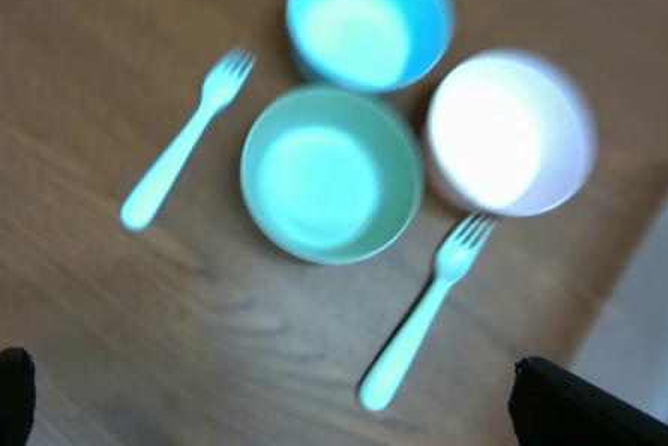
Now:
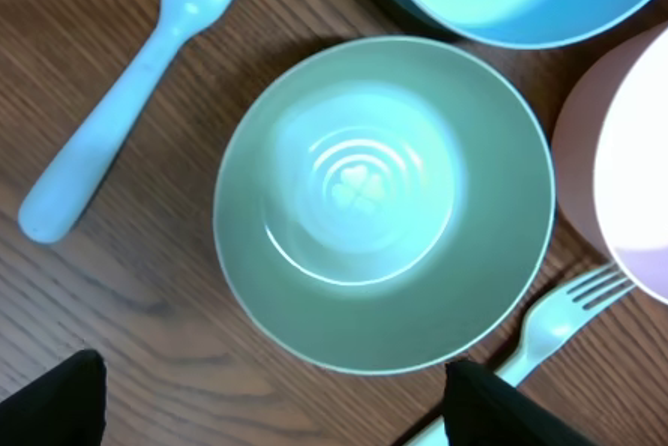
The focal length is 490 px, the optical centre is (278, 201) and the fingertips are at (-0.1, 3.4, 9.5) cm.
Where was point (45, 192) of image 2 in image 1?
[136, 199]
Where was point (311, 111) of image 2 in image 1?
[283, 141]
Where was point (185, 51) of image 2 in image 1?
[213, 123]
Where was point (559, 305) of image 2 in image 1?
[453, 249]
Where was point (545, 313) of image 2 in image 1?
[446, 255]
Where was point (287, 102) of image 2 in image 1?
[269, 137]
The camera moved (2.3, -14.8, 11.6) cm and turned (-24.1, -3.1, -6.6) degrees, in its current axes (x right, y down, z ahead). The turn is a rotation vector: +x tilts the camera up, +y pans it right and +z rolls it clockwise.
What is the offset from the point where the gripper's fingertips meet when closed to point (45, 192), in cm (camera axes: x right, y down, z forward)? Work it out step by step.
Same point in image 1: (136, 199)
Lens distortion: small
Without the rotation = (136, 199) rotated by (24.1, 3.1, 6.6) degrees = (165, -36)
Parallax in y = -36 - 192 = -228 px
Pixels from centre = -36 - 201 = -237 px
Depth = (focal length * move down - pixels from centre * move ahead) / parallax = (490 * (-14.8) - (-237) * 11.6) / (-228) = (-7252 - (-2749.2)) / (-228) = -4502.8 / (-228) = 19.7 cm
Right of the camera = (x - centre x) * depth / focal length = (45 - 278) * 19.7 / 490 = -9.4 cm
Down from the camera = (y - centre y) * depth / focal length = (192 - 201) * 19.7 / 490 = -0.4 cm
Offset = (right, down, depth) - fingertips = (-9.4, -0.4, 19.7) - (-0.1, 3.4, 9.5) = (-9.3, -3.8, 10.2) cm
Between the fingers? no
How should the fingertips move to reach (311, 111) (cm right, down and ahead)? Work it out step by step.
Same point in image 1: (283, 141)
Lens distortion: small
Without the rotation = (283, 141) rotated by (24.1, 3.1, 6.6) degrees = (334, -91)
Parallax in y = -91 - 111 = -202 px
Pixels from centre = -91 - 201 = -292 px
Depth = (focal length * move down - pixels from centre * move ahead) / parallax = (490 * (-14.8) - (-292) * 11.6) / (-202) = (-7252 - (-3387.2)) / (-202) = -3864.8 / (-202) = 19.1 cm
Right of the camera = (x - centre x) * depth / focal length = (311 - 278) * 19.1 / 490 = 1.3 cm
Down from the camera = (y - centre y) * depth / focal length = (111 - 201) * 19.1 / 490 = -3.5 cm
Offset = (right, down, depth) - fingertips = (1.3, -3.5, 19.1) - (-0.1, 3.4, 9.5) = (1.4, -6.9, 9.6) cm
Between the fingers? no
